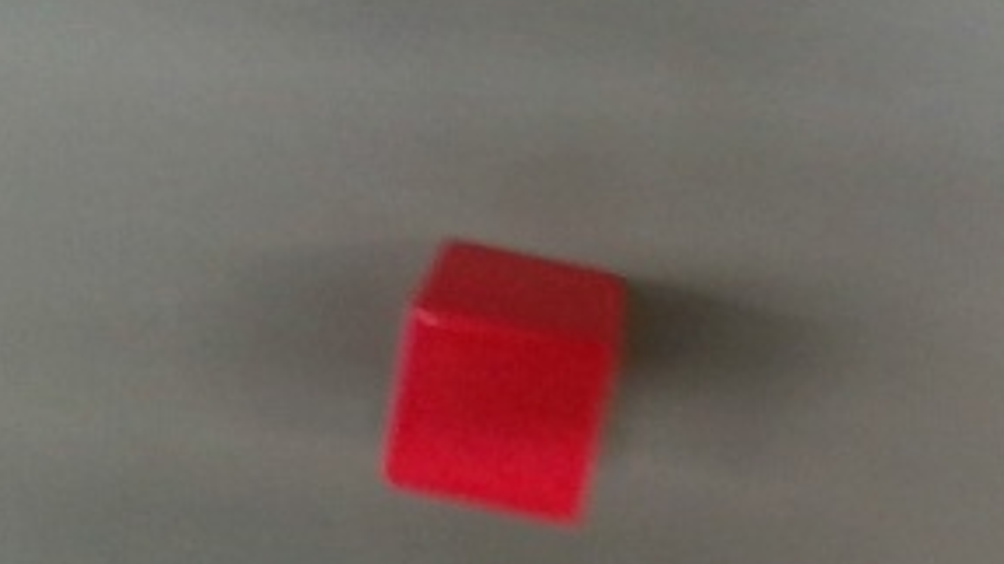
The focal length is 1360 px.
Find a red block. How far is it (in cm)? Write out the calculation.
Position in the image: (508, 366)
Opposite edges: (478, 501), (530, 258)
Apparent size = sqrt((530 - 478)^2 + (501 - 258)^2) = 249 px
Actual size: about 6.2 cm
Depth = focal length * actual size / apparent size = 1360 * 6.2 / 249 = 33.9 cm
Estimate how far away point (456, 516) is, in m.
0.39
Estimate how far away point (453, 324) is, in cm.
31.2
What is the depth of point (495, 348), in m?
0.31
